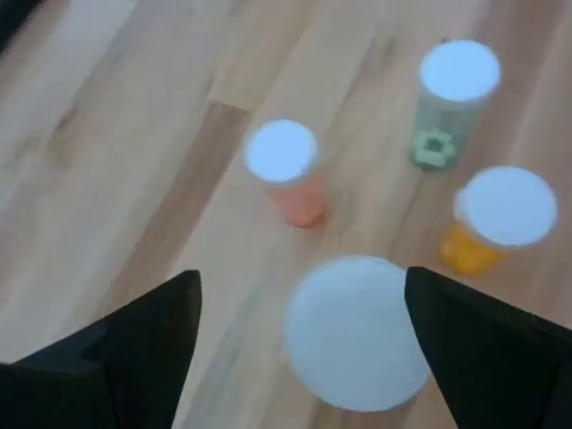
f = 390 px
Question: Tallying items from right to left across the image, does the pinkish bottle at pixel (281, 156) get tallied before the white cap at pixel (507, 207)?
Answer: no

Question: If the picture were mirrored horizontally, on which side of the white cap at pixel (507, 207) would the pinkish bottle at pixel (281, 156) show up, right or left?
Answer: right

